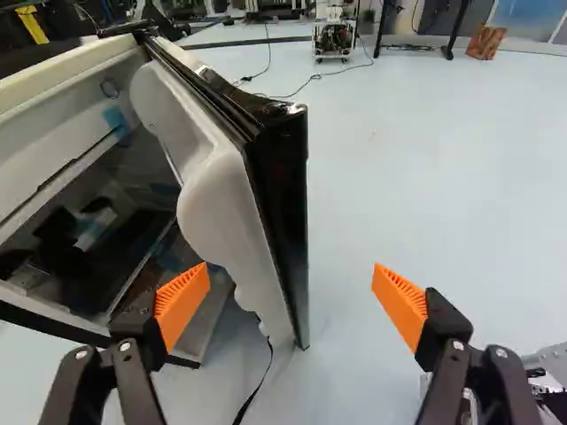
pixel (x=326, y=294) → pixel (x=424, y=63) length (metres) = 3.204
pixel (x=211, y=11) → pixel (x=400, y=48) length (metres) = 6.139
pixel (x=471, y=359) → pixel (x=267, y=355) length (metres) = 0.735
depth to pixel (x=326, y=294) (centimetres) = 84.7
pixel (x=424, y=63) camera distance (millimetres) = 2562
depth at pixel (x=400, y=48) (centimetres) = 302.3
